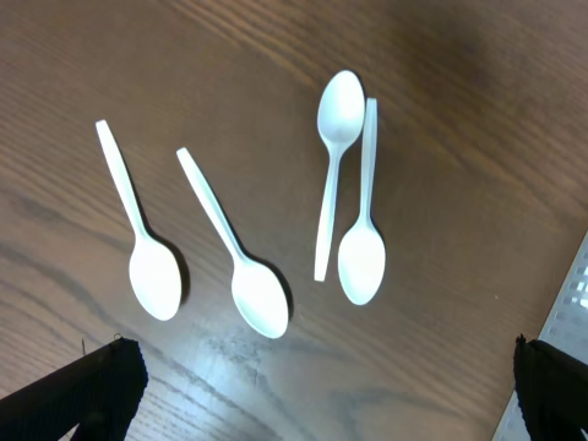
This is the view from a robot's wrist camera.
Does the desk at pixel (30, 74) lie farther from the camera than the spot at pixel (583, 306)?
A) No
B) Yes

B

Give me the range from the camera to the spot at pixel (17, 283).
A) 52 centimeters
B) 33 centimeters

B

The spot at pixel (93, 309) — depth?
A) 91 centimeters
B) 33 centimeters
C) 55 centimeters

B

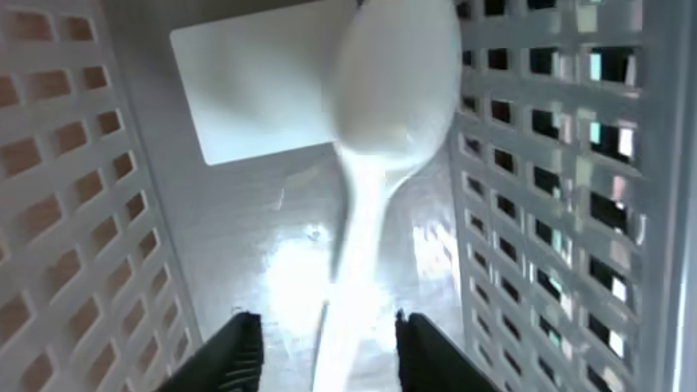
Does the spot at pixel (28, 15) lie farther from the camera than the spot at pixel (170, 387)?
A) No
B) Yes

B

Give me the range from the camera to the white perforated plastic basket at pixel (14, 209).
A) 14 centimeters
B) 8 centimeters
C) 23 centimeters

B

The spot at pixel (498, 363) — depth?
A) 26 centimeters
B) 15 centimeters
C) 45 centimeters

B

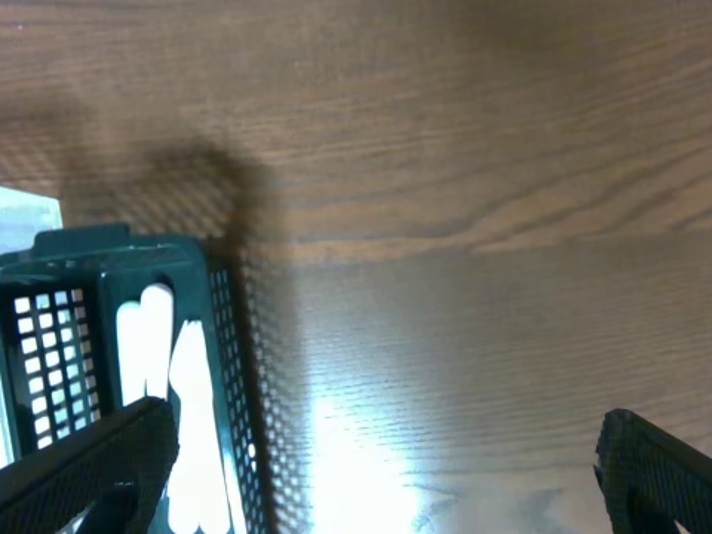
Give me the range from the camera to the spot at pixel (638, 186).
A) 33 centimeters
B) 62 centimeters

A

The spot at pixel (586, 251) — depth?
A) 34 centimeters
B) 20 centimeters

A

